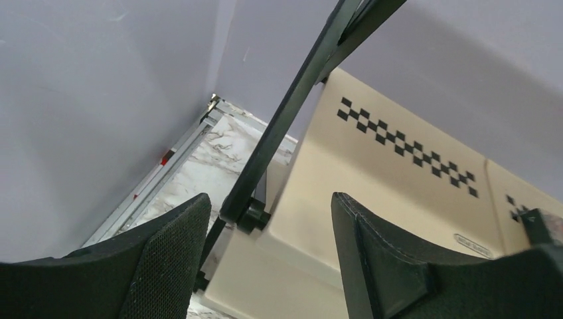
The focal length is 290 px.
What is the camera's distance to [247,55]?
1.656 feet

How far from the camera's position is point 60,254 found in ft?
1.08

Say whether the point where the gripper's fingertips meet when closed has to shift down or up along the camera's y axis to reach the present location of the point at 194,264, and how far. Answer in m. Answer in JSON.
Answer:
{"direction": "down", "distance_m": 0.023}

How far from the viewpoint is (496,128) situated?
44.5 centimetres

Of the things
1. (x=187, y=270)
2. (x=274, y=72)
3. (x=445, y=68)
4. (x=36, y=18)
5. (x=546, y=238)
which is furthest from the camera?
(x=274, y=72)

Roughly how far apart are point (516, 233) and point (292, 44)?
0.39m

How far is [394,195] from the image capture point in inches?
10.37

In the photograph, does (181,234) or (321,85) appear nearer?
(181,234)

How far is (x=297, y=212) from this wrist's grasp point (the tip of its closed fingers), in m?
0.06

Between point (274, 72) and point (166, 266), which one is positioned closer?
point (166, 266)

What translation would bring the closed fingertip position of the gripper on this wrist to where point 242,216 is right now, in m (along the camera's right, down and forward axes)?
(-0.021, 0.018, 0.048)

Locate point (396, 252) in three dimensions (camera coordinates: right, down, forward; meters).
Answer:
(0.029, 0.023, 0.074)

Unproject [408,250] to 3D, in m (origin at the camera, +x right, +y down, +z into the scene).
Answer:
(0.033, 0.023, 0.075)

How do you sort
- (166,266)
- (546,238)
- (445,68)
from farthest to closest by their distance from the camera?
1. (445,68)
2. (546,238)
3. (166,266)

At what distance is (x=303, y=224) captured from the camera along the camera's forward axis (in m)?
0.20

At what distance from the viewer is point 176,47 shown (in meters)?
0.34

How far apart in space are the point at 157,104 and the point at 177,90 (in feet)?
0.16

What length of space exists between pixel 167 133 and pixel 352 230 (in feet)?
1.35

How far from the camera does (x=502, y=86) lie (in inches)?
15.83

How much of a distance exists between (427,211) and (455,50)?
0.829ft

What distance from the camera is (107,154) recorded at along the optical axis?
312 mm

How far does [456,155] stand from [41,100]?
1.342ft

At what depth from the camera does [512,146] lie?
458 mm

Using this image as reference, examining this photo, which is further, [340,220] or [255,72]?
[255,72]

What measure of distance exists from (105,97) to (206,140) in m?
0.25

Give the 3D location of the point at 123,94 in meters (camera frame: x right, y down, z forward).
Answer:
(-0.159, -0.068, 0.282)

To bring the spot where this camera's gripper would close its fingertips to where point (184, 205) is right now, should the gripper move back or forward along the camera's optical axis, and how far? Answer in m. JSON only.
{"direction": "back", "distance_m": 0.026}
